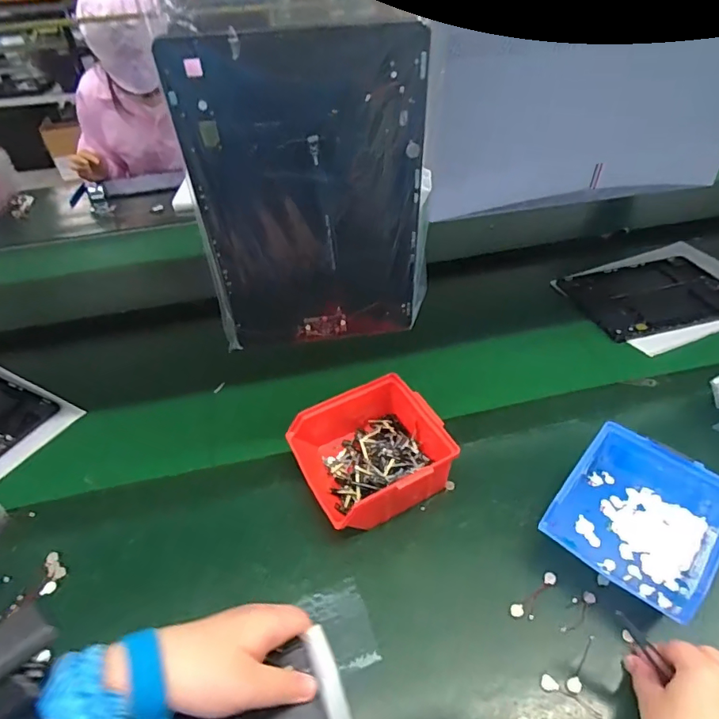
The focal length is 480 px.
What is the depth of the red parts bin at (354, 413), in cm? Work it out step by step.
Opposite edges: (308, 487), (438, 415)
Actual size ≈ 15.3 cm
Apparent size = √((438 − 308)² + (487 − 415)²) = 149 px
Depth = focal length × actual size ÷ apparent size = 480 × 15.3 ÷ 149 = 49.3 cm
